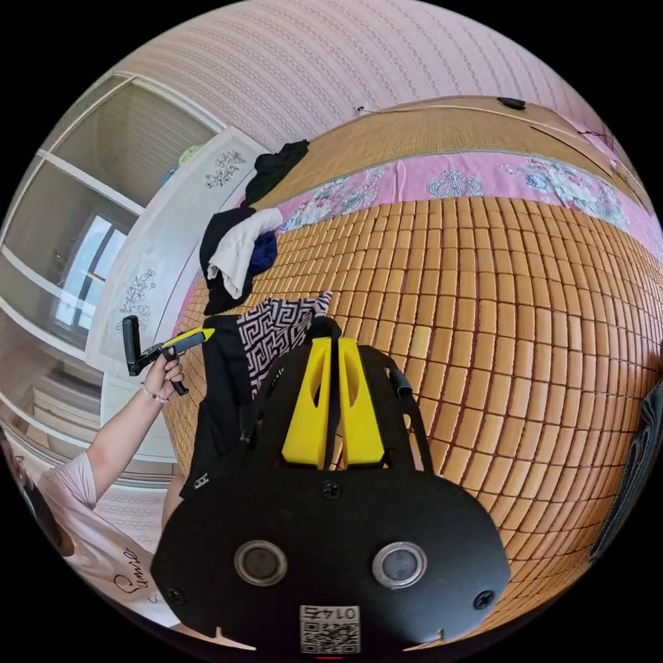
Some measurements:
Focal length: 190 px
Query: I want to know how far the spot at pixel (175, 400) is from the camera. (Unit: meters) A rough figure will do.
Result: 0.62 m
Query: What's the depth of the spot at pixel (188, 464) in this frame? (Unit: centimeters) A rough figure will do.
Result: 42 cm
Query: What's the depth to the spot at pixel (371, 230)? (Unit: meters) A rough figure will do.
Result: 0.32 m
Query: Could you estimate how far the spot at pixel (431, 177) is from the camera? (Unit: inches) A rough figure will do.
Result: 11 in
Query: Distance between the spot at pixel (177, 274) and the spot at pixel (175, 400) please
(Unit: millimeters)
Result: 735 mm
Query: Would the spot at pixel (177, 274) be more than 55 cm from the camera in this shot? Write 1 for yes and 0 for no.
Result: 1
